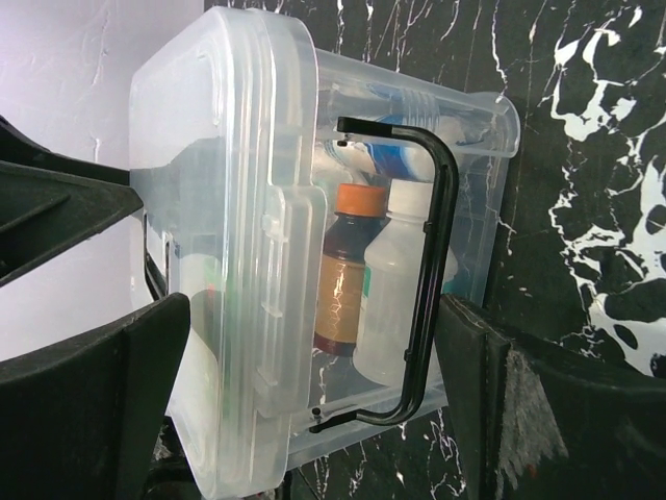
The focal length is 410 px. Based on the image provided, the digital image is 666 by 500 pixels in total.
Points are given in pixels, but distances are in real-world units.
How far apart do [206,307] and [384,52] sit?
0.659ft

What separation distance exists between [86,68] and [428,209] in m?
0.612

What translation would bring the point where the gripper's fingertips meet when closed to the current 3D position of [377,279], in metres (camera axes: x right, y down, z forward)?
(0.024, -0.007, 0.002)

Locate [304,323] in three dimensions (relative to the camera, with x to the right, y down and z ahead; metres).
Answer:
(-0.009, 0.021, 0.124)

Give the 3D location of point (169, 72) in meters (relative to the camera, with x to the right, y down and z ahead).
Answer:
(-0.068, -0.075, 0.168)

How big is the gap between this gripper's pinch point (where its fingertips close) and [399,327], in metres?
0.034

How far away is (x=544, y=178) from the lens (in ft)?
0.561

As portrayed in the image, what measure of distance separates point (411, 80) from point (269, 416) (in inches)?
4.86

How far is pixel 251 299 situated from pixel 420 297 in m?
0.054

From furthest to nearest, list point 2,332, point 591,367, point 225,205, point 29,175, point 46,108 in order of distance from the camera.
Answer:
point 2,332 > point 46,108 > point 29,175 > point 225,205 > point 591,367

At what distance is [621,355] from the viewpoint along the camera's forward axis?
0.149m

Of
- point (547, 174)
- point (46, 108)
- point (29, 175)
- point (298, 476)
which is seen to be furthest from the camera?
point (46, 108)

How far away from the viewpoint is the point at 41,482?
71 millimetres

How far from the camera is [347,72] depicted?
12.8 cm

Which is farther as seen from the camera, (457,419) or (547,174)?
(547,174)

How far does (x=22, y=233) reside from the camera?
0.702 feet

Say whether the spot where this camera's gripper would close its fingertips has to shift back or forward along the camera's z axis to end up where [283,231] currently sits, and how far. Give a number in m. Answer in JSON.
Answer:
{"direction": "back", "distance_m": 0.035}

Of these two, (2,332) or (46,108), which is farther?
(2,332)

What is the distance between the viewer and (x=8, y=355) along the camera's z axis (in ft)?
1.982

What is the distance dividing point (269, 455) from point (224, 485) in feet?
0.056

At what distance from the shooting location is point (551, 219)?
170 millimetres

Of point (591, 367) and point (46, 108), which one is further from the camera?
point (46, 108)

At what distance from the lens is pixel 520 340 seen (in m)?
0.096

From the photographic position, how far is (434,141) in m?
0.126

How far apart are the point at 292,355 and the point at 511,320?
113mm

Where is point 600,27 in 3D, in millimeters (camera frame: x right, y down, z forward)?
(99, -84, 150)

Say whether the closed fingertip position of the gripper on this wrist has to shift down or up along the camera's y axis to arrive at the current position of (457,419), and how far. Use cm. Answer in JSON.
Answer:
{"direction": "down", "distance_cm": 3.3}
